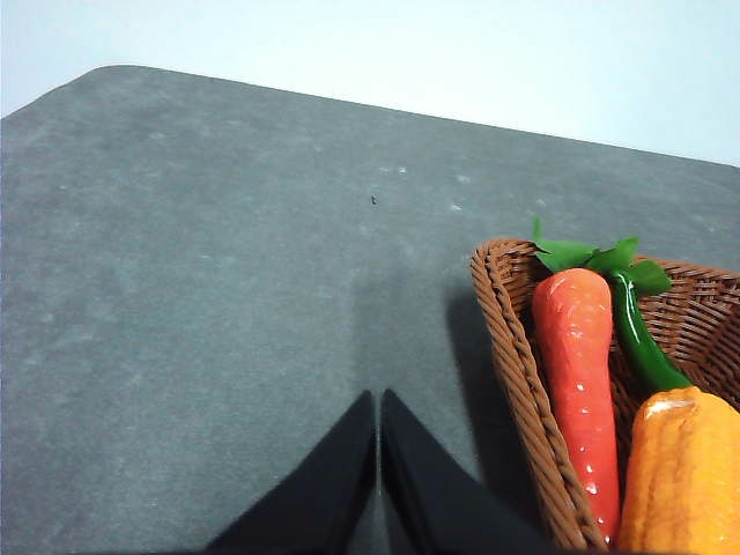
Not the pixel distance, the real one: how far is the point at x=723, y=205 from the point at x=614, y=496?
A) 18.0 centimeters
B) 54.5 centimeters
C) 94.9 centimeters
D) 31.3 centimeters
B) 54.5 centimeters
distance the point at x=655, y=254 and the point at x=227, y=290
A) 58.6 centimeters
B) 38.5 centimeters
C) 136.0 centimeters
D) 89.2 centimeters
B) 38.5 centimeters
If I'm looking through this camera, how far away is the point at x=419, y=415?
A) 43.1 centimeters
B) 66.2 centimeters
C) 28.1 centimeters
C) 28.1 centimeters
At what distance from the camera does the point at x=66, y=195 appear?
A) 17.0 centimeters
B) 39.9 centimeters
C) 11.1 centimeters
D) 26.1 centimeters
B) 39.9 centimeters
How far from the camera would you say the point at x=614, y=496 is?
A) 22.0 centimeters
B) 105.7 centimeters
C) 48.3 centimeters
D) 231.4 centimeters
A) 22.0 centimeters
